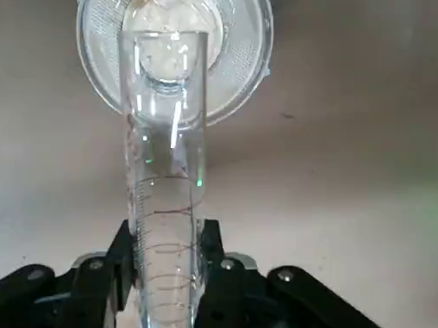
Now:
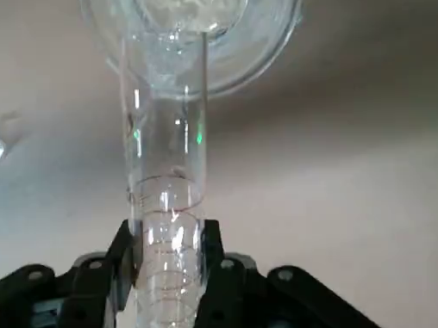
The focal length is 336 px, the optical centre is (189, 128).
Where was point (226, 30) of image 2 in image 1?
hidden
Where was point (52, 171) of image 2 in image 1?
[12, 208]
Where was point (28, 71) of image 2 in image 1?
out of view
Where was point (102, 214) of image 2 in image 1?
[63, 257]
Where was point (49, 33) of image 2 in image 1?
[26, 65]
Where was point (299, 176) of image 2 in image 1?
[268, 220]
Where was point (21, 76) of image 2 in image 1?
out of view
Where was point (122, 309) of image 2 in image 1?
on the gripper
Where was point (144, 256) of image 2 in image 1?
moved
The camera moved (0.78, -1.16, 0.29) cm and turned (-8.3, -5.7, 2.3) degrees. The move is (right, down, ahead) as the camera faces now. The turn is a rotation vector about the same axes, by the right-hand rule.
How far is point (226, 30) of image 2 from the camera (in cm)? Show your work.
In image 1: hidden, so can't triangulate
Depth ~ 37.9 cm
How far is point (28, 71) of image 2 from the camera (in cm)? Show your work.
In image 1: out of view, so can't triangulate
Depth ~ 39.9 cm
